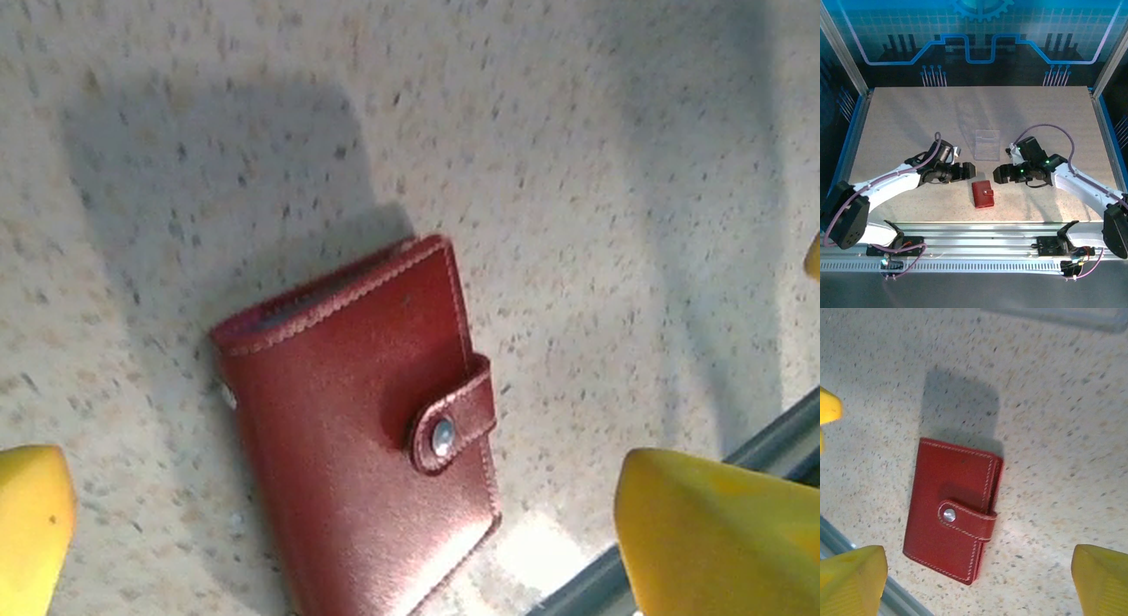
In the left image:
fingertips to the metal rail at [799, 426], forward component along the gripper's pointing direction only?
0.255m
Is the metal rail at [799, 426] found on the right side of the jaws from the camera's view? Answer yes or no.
Yes
